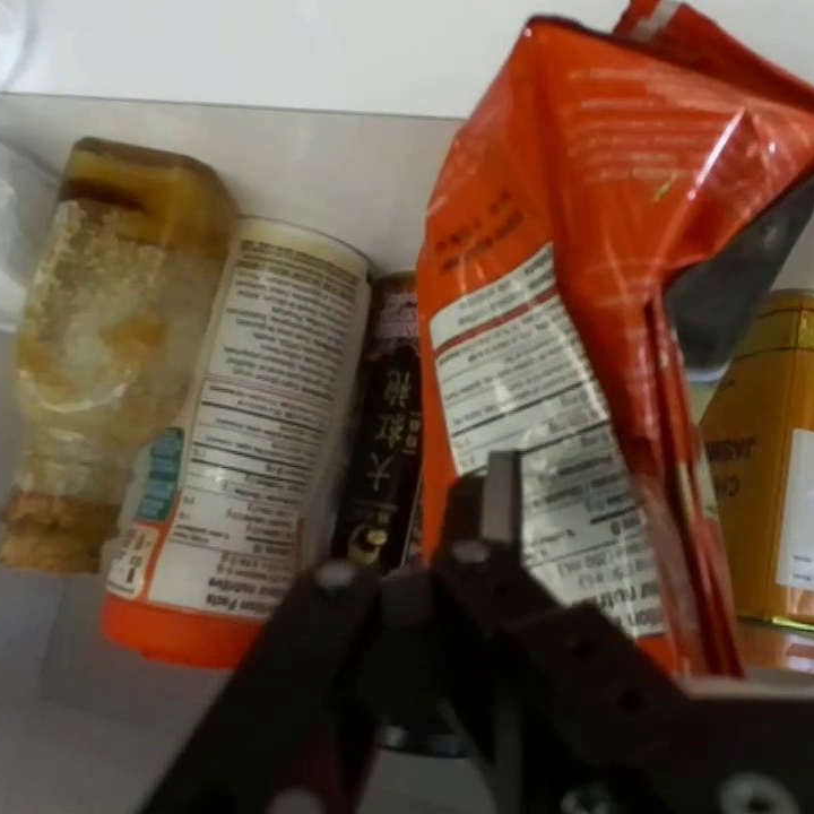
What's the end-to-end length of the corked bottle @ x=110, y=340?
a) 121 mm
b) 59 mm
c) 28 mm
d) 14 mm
a) 121 mm
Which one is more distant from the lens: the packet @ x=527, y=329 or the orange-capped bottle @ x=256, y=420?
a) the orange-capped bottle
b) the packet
a) the orange-capped bottle
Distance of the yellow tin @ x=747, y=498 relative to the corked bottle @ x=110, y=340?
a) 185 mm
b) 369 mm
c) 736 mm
a) 185 mm
